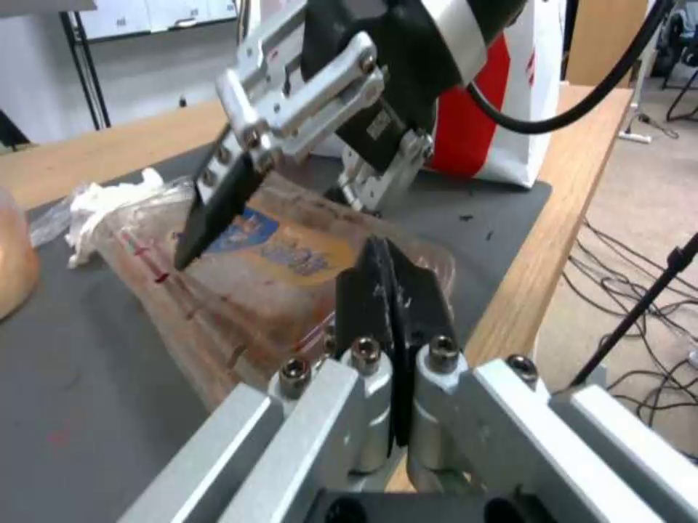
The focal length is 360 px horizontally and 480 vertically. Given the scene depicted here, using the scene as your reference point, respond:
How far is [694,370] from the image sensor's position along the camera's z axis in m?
1.066

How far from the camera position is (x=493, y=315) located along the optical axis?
186 millimetres

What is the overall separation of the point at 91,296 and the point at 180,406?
0.113m

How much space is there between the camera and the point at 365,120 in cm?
16.0

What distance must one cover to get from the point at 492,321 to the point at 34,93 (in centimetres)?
287.1

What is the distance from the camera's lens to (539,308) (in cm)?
19.5

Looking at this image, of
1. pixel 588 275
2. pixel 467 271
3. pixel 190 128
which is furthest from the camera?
pixel 588 275

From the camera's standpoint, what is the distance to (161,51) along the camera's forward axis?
261.5 cm

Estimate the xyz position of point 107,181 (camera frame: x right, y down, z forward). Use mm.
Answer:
(-254, -64, 369)

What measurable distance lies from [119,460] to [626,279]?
173.2cm

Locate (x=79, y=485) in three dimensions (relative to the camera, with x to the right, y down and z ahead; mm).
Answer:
(-103, 64, 134)

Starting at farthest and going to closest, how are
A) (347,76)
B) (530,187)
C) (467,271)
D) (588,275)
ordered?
(588,275)
(530,187)
(467,271)
(347,76)

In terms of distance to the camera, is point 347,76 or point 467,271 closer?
point 347,76

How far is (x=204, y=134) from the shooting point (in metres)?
0.502

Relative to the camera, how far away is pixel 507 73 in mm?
254

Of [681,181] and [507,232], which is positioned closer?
[507,232]

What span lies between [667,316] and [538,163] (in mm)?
1355

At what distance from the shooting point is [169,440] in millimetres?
147

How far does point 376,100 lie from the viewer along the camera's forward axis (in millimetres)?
156

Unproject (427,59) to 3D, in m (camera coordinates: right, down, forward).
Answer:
(0.034, -0.065, 0.149)

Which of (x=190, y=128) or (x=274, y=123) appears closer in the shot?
(x=274, y=123)

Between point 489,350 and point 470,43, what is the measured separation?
0.105m

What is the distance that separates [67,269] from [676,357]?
4.988 ft
